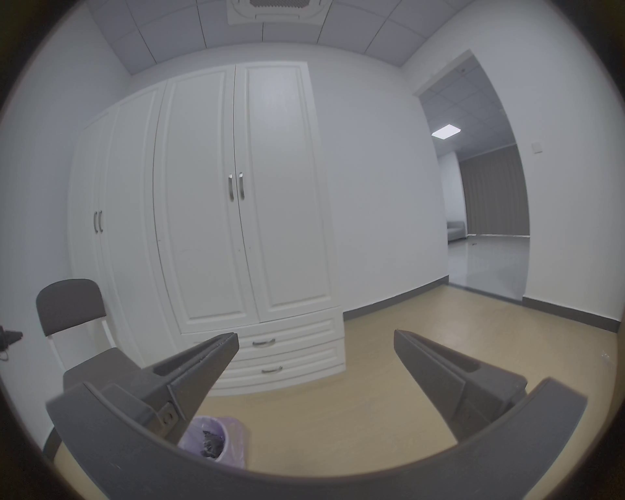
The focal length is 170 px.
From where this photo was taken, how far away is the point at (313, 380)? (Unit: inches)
about 32.3 in

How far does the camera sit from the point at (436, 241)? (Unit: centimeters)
about 167.2 cm

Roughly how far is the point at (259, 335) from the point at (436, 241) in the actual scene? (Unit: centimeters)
about 198.4 cm

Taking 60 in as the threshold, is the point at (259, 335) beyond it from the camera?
no

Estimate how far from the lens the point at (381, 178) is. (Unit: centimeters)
about 141.2 cm

